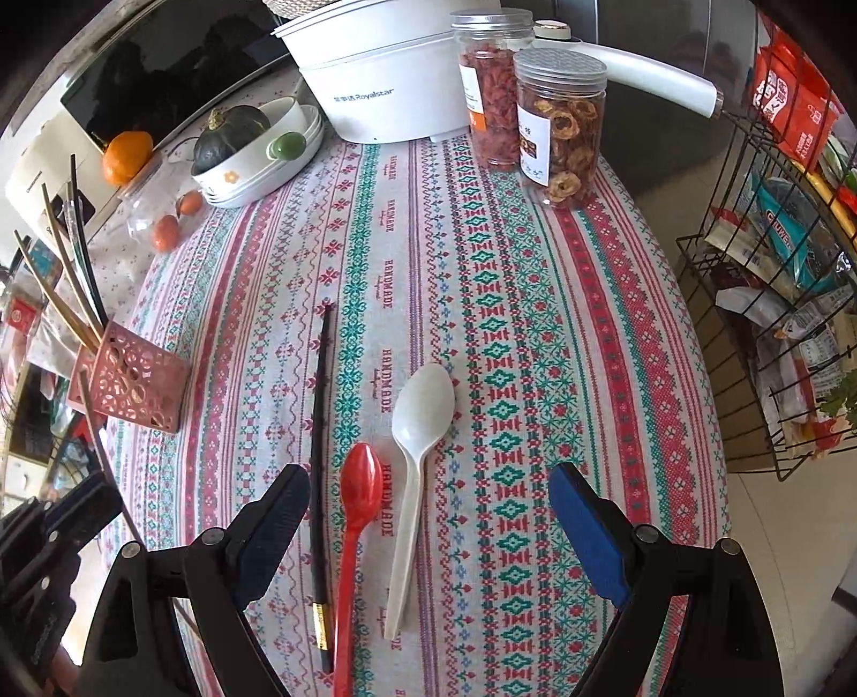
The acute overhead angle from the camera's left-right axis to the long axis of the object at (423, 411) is 77 degrees.
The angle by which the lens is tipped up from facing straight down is 28 degrees.
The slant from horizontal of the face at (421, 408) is 12 degrees.
